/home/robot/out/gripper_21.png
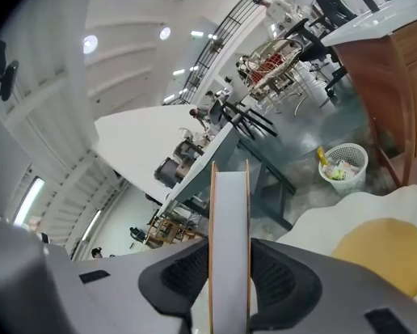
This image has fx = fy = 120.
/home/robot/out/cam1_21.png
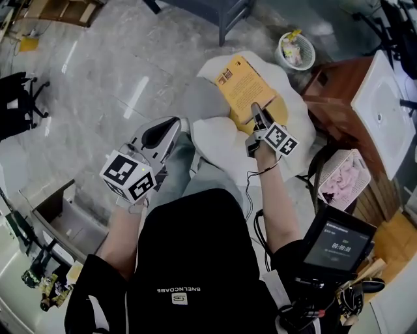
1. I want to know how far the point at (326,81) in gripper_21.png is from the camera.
Roughly 3.2 feet from the viewpoint.
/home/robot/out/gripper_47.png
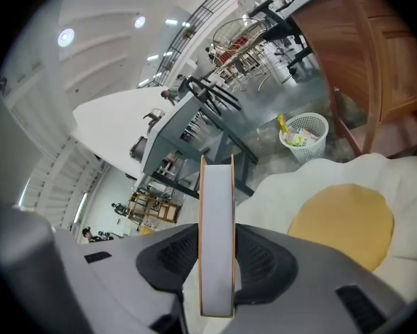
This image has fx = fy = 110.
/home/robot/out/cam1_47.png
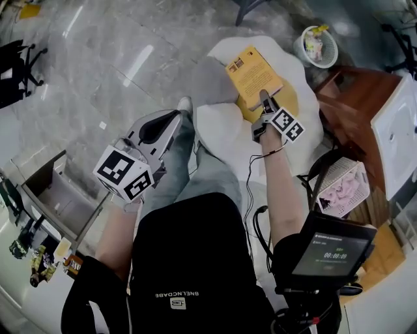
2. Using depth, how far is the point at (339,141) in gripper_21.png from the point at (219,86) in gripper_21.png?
Somewhere around 23.5 feet.
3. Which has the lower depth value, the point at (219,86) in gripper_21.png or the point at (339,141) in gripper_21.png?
Pretty sure it's the point at (339,141) in gripper_21.png.
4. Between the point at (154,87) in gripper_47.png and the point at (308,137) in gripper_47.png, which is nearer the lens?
Pretty sure it's the point at (308,137) in gripper_47.png.
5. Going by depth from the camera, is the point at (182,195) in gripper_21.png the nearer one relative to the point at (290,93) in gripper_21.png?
yes
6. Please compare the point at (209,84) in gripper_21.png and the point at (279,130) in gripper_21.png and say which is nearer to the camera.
The point at (279,130) in gripper_21.png is nearer.
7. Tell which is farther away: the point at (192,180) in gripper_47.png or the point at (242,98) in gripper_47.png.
The point at (192,180) in gripper_47.png is further away.
